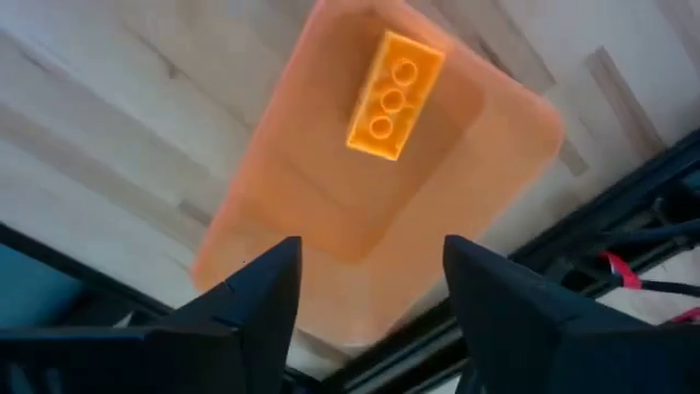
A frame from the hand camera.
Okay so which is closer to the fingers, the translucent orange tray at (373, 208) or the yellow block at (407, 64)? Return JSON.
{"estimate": "yellow block"}
